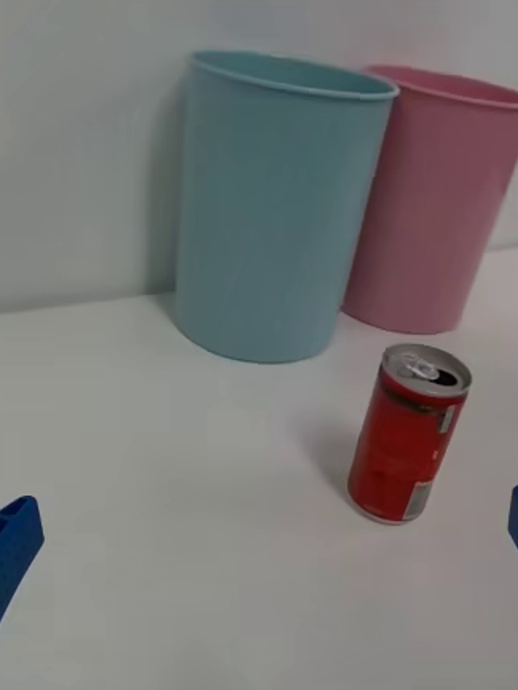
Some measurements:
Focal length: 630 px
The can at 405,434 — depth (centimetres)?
Roughly 35.4 centimetres
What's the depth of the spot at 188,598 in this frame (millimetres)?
Roughly 325 millimetres
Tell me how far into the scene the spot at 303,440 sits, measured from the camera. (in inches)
Roughly 17.7 inches
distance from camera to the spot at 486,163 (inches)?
Roughly 20.5 inches
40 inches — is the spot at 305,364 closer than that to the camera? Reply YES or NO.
YES
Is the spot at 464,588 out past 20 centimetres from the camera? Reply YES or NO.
YES
